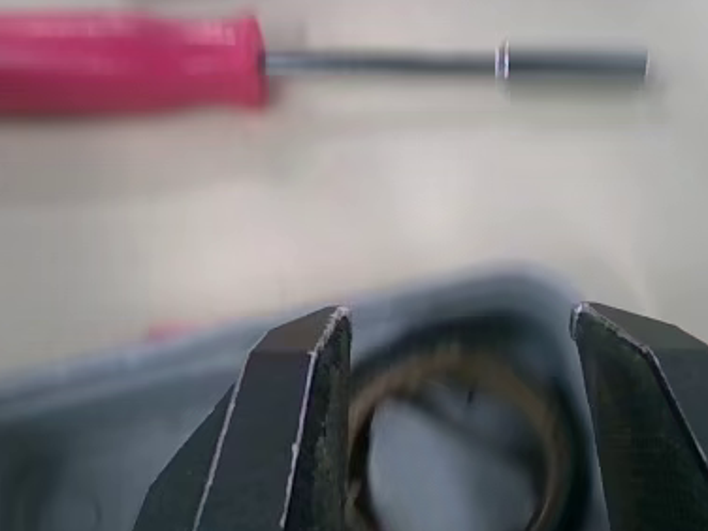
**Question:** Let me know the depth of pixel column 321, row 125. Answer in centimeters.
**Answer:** 17.4 cm

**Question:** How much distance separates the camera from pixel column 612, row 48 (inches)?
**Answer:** 6.9 in

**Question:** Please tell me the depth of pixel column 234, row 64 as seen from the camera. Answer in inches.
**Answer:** 6.5 in

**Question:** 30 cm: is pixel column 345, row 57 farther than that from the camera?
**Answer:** no

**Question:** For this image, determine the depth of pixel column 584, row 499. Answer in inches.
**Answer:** 4.3 in

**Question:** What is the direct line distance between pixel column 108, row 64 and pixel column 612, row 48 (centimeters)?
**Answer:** 11.6 cm

